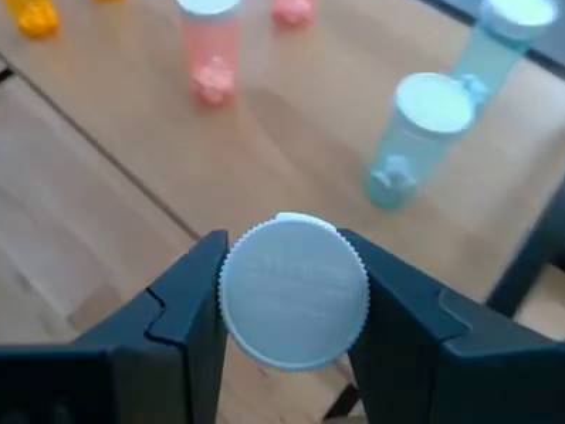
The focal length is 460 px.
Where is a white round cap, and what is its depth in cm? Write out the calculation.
Pixel: (293, 281)
Endpoints: (229, 328), (359, 259)
Size in pixels = √((359 - 229)² + (328 - 259)²) = 147 px
True size ≈ 2.6 cm
Distance from the camera = focal length · true size / size in pixels = 460 · 2.6 / 147 = 8.1 cm
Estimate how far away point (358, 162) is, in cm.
21.8
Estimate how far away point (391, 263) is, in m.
0.09
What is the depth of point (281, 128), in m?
0.23
